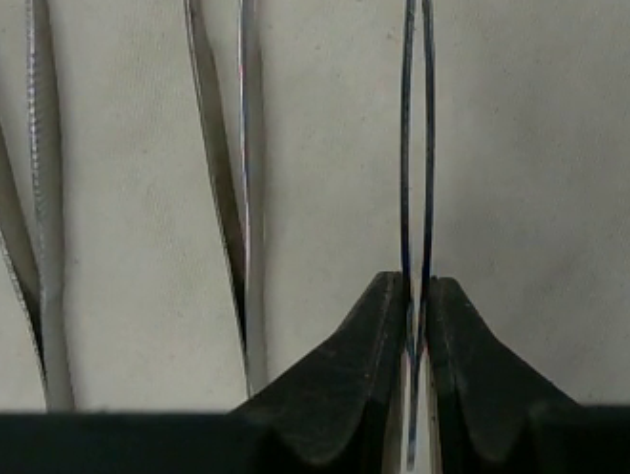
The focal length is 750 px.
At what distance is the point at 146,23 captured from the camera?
0.483ft

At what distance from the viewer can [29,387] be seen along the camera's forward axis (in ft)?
0.605

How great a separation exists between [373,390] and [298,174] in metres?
0.072

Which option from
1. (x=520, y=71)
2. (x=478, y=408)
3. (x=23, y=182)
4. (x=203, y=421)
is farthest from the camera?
(x=23, y=182)

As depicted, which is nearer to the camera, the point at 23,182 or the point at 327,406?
the point at 327,406

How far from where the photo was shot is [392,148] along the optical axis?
0.147 m

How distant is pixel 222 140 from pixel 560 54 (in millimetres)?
68

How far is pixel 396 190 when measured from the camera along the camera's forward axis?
0.490ft

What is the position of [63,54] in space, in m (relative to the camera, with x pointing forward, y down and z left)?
(0.153, -0.036, 0.049)

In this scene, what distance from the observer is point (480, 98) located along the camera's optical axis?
0.140 metres

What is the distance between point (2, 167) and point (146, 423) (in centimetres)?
14.3

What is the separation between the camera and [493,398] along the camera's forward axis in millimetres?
82

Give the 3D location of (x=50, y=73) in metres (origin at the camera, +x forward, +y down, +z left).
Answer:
(0.154, -0.032, 0.052)

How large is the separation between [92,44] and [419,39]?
0.064 meters

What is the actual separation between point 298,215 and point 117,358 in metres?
0.055

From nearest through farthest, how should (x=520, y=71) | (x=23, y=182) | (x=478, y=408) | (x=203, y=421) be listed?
(x=203, y=421), (x=478, y=408), (x=520, y=71), (x=23, y=182)

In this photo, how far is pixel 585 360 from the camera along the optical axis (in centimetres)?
15.5

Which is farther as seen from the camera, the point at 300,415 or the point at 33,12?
the point at 33,12

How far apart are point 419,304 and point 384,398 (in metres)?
0.054

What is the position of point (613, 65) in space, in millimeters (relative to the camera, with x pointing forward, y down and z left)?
(133, -32, -56)

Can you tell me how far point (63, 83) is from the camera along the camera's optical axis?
0.510ft

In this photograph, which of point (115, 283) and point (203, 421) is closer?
point (203, 421)

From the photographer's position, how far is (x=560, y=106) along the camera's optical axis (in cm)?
13.7
